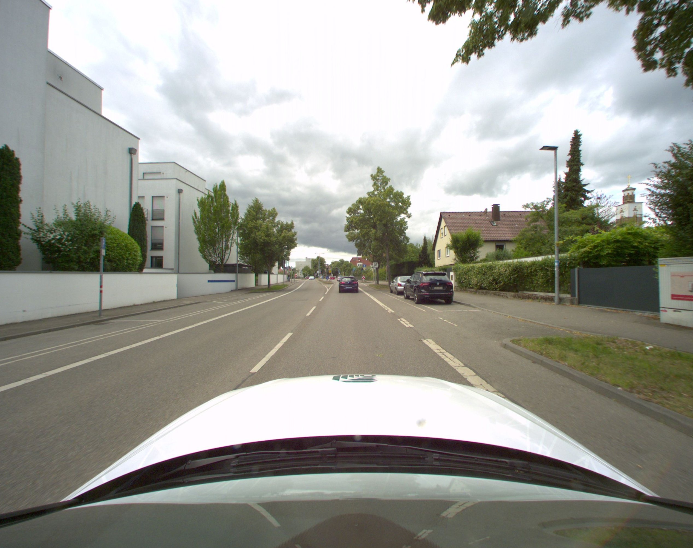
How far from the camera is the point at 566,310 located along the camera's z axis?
8994 millimetres

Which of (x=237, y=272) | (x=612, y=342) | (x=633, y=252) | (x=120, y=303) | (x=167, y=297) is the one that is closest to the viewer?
(x=612, y=342)

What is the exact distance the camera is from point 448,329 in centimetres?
720

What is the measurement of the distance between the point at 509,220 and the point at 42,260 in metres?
40.6

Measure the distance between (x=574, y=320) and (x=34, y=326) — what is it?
640 inches

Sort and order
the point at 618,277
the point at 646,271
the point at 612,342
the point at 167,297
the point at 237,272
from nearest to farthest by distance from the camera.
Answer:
1. the point at 612,342
2. the point at 646,271
3. the point at 618,277
4. the point at 167,297
5. the point at 237,272

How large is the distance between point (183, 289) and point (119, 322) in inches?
659

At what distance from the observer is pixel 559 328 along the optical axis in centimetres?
697

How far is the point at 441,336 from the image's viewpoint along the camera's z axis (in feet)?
21.1

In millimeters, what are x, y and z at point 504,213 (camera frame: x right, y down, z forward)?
(21004, -7995, 34895)

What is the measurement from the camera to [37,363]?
199 inches

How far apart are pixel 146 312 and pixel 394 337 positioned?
11.4 m

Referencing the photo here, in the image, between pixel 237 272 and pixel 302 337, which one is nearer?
pixel 302 337

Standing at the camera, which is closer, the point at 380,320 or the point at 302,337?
the point at 302,337

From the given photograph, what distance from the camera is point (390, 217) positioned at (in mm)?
23509

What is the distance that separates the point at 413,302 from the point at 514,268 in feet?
16.9

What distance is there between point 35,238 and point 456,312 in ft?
53.5

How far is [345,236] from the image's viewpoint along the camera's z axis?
34.0m

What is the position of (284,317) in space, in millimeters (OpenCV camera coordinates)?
(-2317, 1597, 10032)

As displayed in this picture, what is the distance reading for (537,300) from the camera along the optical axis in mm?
11340

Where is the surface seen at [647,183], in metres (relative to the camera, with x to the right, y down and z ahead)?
(7.88, -2.34, 6.82)

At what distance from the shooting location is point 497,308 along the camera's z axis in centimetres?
1063

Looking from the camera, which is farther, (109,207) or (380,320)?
(109,207)
